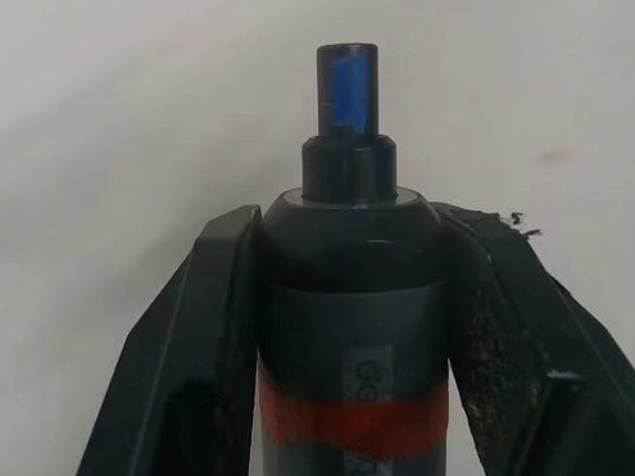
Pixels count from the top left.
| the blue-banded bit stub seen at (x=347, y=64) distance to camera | 8.0 cm. |
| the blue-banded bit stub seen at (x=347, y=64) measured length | 1.4 cm. |
